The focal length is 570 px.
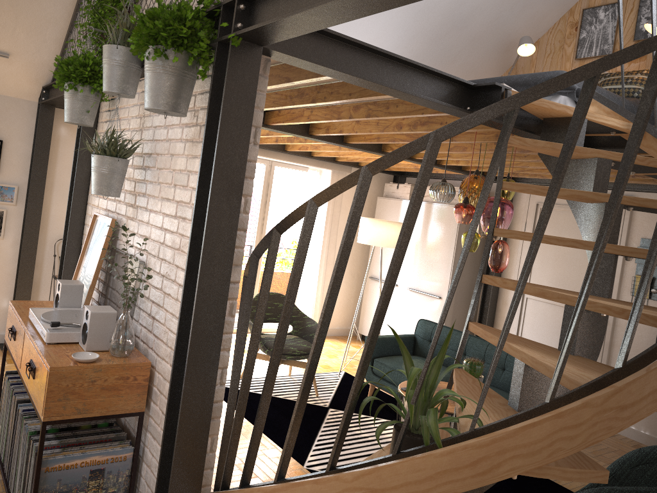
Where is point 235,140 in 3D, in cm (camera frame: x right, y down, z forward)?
(-35, -31, 214)

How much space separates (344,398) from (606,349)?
266 cm

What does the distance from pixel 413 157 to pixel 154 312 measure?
143 inches

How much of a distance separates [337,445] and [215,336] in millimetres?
624

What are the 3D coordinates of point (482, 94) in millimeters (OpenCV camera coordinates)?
(788, -655, 2904)

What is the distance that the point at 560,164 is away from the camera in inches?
68.4

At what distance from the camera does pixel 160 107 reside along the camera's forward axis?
227cm

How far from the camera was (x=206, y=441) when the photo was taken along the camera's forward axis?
7.25ft

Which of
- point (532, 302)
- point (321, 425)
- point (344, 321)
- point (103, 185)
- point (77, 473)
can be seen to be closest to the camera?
point (77, 473)

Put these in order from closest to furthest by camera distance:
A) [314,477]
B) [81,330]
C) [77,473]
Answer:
[314,477] < [77,473] < [81,330]

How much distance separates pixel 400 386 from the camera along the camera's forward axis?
13.1 feet

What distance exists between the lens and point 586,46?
6.12 m

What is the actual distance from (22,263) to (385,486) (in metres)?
4.78

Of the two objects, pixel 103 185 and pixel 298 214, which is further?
pixel 103 185

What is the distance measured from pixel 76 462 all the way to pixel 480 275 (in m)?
1.99

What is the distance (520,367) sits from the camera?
7.18 feet

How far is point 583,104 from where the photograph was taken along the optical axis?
1.72m

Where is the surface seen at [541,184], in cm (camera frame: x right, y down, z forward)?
(236, -42, 629)

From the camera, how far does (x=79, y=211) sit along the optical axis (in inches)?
155

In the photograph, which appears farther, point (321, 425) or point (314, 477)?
point (321, 425)

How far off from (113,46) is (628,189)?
4.84m

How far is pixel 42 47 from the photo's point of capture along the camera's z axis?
4996 mm

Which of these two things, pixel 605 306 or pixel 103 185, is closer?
pixel 605 306
